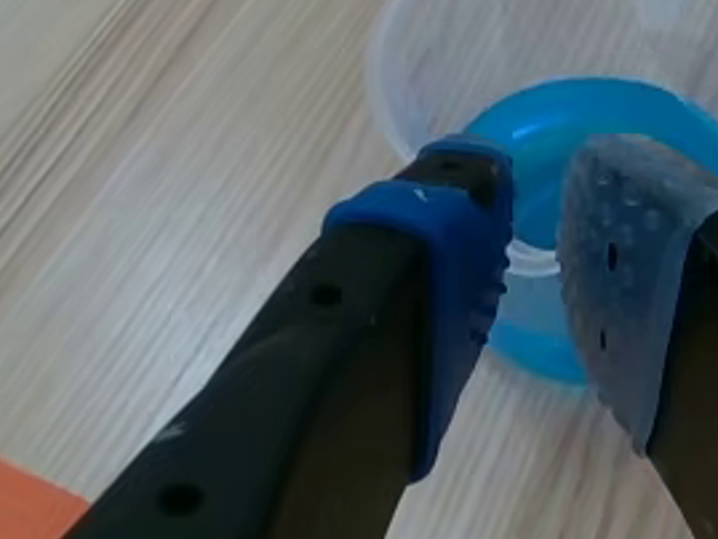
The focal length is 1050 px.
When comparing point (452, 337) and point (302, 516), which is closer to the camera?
point (302, 516)

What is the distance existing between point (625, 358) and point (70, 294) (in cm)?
20.0

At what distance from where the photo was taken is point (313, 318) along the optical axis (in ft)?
0.364

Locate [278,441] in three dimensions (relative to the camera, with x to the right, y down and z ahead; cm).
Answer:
(-0.7, 1.5, 9.2)

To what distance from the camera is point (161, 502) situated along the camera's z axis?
3.41 inches

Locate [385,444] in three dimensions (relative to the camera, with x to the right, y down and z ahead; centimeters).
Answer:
(0.3, 2.0, 12.2)

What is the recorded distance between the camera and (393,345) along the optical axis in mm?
119

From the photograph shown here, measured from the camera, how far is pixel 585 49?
260 mm

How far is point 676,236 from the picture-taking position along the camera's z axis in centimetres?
12.8

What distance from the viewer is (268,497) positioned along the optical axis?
0.087m

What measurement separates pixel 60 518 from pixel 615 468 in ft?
0.449

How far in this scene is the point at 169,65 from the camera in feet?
1.159

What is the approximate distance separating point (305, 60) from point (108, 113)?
0.218 ft

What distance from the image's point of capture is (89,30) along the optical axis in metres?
0.370

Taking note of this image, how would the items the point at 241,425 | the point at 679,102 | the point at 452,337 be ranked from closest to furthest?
the point at 241,425, the point at 452,337, the point at 679,102

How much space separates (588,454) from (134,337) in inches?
4.99

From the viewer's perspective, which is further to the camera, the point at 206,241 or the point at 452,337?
the point at 206,241

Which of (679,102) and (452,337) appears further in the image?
(679,102)

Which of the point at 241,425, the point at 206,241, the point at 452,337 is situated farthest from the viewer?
the point at 206,241

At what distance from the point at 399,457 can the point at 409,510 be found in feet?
0.424

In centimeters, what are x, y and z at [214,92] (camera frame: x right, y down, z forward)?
(-4.6, -5.8, 34.3)

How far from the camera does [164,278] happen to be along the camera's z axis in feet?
1.002

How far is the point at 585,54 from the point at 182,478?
200 mm
